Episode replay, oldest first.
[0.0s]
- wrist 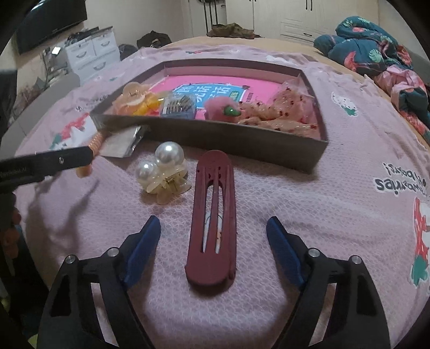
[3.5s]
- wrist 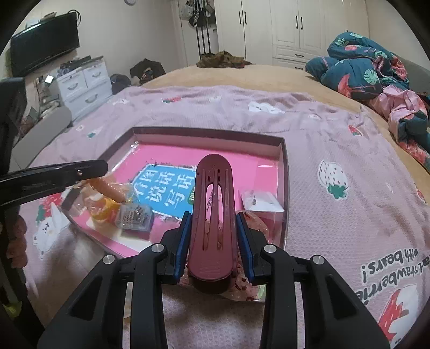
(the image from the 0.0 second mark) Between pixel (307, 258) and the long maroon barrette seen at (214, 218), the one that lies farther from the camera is the long maroon barrette seen at (214, 218).
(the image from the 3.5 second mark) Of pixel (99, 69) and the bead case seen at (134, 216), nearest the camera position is the bead case seen at (134, 216).
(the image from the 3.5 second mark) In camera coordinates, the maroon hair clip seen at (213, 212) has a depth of 11.3 centimetres.
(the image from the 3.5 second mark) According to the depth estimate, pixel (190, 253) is 8.5 centimetres from the camera.
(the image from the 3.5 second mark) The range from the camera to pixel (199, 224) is 10.6 centimetres.
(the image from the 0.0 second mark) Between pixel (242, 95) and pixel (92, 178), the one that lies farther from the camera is pixel (242, 95).
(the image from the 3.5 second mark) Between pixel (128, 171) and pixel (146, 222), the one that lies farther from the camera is pixel (128, 171).
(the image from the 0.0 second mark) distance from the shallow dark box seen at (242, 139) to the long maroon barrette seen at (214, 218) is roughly 7.0 centimetres
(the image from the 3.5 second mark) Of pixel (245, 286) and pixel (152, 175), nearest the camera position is pixel (245, 286).
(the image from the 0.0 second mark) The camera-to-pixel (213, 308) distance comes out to 7.6 centimetres.
